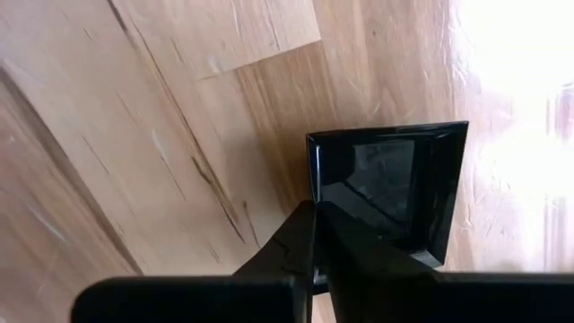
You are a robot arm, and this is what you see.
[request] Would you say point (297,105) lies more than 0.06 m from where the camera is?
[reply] Yes.
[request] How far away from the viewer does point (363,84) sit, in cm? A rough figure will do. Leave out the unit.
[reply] 11
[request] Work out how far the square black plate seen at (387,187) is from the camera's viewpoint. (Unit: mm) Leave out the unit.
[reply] 117
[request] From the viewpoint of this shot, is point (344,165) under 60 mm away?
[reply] No.
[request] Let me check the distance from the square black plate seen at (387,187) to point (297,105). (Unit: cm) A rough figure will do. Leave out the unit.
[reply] 5
